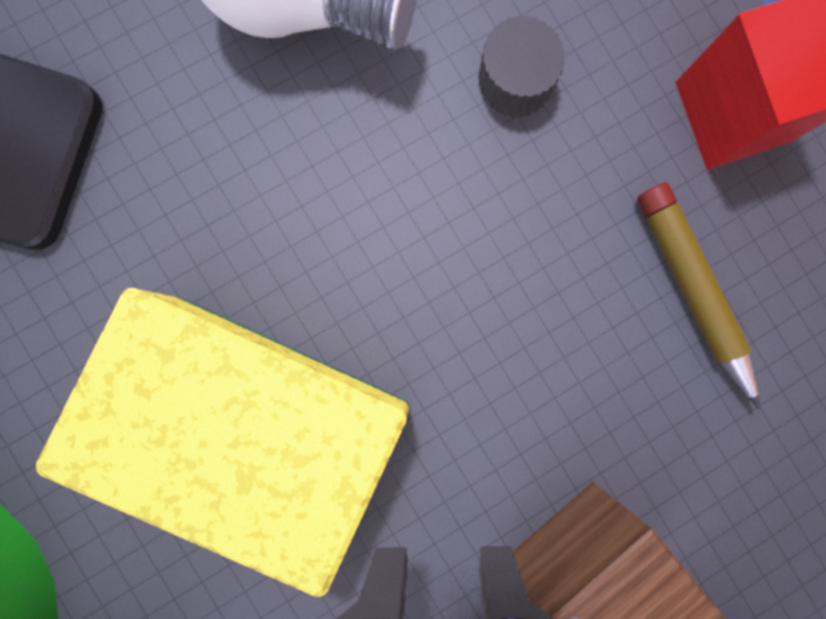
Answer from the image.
Viewed through the wrist-mounted camera, the cap is displaced vertically from the gripper's boresight by 0.149 m up.
Right now, the sponge at 224,439 is 0.079 m from the gripper tips.
Relative to the gripper, the cap is on the right.
